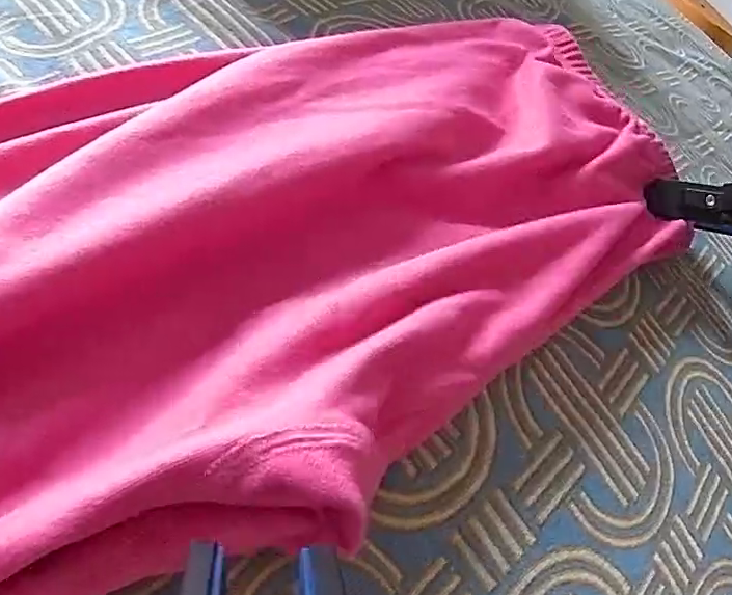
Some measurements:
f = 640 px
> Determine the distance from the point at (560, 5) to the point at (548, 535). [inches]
roughly 16.6 in
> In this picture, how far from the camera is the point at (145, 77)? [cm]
roughly 22.2 cm
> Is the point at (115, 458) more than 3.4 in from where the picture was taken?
yes
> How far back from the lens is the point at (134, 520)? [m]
roughly 0.132 m
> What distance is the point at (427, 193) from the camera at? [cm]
roughly 22.1 cm
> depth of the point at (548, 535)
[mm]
roughly 186 mm
